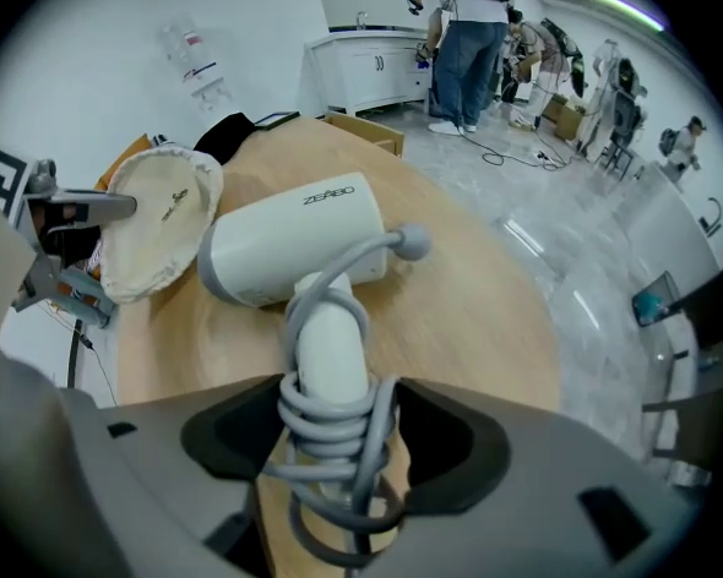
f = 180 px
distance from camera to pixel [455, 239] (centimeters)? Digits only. 15.4
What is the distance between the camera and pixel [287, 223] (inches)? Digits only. 3.6
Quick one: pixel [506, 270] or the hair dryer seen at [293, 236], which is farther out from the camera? pixel [506, 270]
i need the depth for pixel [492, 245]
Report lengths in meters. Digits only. 0.149
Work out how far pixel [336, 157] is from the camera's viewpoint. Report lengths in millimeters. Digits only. 238
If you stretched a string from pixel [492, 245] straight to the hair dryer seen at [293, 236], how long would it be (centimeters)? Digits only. 16.4
